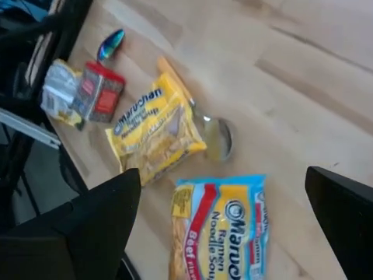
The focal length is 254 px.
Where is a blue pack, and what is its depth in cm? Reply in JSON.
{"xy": [222, 230], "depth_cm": 24.0}
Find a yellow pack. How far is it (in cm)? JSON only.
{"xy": [156, 124], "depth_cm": 31.3}
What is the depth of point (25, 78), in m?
0.672
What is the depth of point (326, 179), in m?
0.100
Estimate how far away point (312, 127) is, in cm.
24.0
